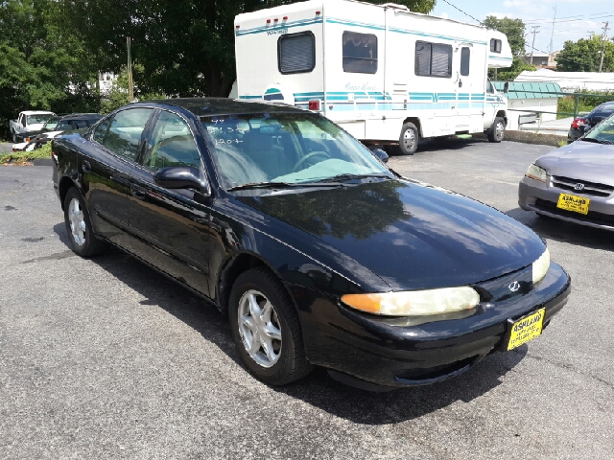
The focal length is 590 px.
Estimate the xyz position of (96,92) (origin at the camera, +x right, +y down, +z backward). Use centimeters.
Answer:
(-1309, -856, -3666)

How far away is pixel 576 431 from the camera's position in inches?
112

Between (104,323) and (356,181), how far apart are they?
1.99 metres

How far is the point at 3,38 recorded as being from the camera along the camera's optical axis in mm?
32281

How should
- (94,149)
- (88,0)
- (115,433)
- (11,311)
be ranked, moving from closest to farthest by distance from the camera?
(115,433) → (11,311) → (94,149) → (88,0)

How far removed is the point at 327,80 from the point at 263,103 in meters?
6.64

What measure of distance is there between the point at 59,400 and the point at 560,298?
2.75 m

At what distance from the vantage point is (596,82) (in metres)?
61.7

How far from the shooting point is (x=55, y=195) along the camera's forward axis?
28.9 feet

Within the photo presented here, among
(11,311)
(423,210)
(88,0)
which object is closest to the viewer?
(423,210)

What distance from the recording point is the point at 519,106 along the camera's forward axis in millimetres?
32312

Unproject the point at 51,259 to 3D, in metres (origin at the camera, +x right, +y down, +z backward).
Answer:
(-2.39, 0.27, -5.52)

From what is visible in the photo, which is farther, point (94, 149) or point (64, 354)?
point (94, 149)

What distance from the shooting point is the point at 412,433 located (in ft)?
9.28

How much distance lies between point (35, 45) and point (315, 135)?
113 feet

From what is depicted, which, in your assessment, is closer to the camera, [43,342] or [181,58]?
[43,342]

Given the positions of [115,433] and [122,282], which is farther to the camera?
[122,282]

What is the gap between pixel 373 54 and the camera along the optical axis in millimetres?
11922

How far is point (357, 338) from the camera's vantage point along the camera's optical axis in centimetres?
269

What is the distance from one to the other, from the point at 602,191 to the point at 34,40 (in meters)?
34.9

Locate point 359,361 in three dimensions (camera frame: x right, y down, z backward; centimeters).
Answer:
(24, 61, -272)

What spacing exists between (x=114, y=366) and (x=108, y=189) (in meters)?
1.72

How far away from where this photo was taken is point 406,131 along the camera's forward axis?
13.5 meters
